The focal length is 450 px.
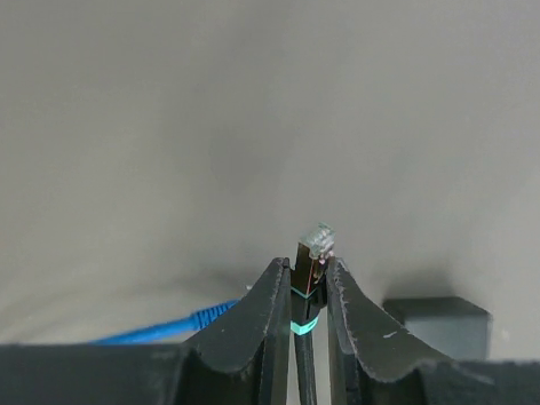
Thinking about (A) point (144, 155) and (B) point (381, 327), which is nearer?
(B) point (381, 327)

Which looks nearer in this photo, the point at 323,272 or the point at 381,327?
the point at 381,327

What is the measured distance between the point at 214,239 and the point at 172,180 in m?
0.033

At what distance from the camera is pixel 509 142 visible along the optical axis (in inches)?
9.04

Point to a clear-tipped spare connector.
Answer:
[317, 240]

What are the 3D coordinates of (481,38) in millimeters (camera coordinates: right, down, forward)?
(109, -85, 223)

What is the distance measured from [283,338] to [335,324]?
17 millimetres

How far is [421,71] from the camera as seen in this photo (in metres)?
0.220

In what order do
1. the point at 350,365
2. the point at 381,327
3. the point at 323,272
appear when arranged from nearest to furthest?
the point at 350,365 → the point at 381,327 → the point at 323,272

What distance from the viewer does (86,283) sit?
0.669ft

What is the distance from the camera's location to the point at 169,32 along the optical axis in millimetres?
202

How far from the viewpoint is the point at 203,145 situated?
207mm

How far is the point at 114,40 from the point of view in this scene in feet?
0.653

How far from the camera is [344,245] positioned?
220 mm

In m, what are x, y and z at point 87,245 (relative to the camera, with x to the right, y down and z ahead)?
(-0.080, 0.019, 0.203)

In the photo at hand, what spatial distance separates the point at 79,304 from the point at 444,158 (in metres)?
0.189

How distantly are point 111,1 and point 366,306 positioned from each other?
0.172 meters

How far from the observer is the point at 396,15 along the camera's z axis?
0.709 ft
